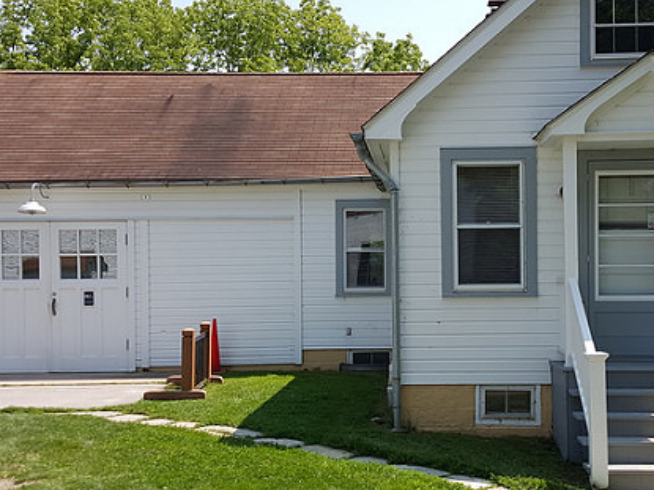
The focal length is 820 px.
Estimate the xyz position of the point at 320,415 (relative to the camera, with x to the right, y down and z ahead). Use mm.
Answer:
(-62, 2037, 9839)

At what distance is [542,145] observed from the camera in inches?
345

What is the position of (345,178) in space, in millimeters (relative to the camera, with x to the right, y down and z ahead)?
(342, -1129, 14045)

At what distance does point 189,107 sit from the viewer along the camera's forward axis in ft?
56.2

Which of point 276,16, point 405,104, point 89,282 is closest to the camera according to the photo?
point 405,104

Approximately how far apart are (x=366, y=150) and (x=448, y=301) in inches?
77.2

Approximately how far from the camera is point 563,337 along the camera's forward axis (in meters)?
8.62

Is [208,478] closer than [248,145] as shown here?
Yes

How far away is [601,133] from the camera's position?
318 inches

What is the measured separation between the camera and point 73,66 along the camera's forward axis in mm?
34180

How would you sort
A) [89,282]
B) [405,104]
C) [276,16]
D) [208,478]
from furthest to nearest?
[276,16] → [89,282] → [405,104] → [208,478]

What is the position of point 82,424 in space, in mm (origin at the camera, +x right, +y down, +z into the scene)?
(-2670, 1997, 9514)

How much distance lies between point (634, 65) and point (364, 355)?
7865 millimetres

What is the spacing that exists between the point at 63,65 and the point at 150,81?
1727cm

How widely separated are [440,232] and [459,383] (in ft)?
5.58

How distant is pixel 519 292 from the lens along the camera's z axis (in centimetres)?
882

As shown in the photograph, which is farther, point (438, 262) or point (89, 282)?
point (89, 282)

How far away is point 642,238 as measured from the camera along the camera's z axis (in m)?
8.77

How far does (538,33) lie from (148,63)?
26.9 meters

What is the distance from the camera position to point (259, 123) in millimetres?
16395

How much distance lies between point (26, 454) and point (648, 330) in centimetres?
650

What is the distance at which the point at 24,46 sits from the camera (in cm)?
3534

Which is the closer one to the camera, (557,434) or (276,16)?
(557,434)
